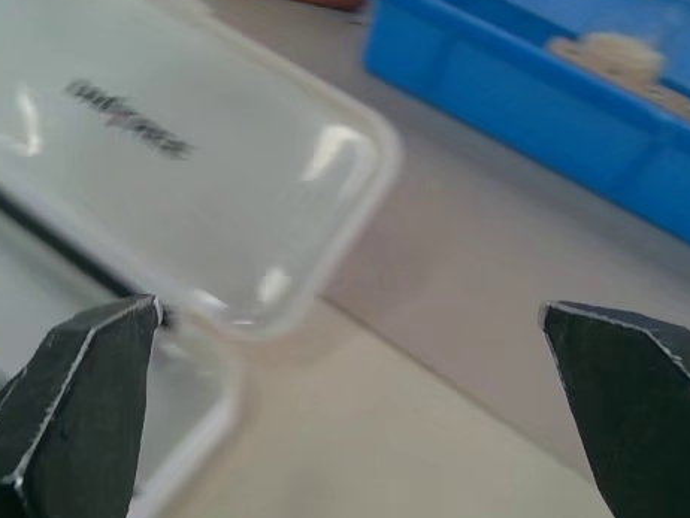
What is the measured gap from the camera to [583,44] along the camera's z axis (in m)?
0.387

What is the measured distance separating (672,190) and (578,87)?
0.240 ft

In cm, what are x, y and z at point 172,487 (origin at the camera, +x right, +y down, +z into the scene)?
(-5.0, 6.6, 16.6)

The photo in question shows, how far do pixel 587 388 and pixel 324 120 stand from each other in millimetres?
122

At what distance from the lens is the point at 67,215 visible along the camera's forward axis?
0.633 feet

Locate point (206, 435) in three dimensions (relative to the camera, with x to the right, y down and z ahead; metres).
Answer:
(-0.043, 0.054, 0.179)

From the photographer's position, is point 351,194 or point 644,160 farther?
point 644,160

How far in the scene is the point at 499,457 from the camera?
0.209m

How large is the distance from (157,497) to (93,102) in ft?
0.428

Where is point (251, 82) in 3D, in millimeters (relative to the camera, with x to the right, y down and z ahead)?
(-30, -57, 187)

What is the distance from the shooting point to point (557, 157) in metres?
0.328

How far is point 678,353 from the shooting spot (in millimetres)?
73

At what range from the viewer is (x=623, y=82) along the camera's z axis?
0.367 metres

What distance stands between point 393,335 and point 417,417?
0.113ft

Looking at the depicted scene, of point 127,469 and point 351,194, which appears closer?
point 127,469

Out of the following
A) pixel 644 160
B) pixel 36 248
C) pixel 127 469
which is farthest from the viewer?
pixel 644 160

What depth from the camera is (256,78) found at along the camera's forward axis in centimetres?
18.7

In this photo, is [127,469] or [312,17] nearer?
[127,469]

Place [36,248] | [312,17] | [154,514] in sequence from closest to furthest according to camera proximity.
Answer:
[154,514]
[36,248]
[312,17]

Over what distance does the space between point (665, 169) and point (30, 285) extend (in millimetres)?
296

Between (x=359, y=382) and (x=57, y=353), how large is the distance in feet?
0.500

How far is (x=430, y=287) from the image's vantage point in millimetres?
255

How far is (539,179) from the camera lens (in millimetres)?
337
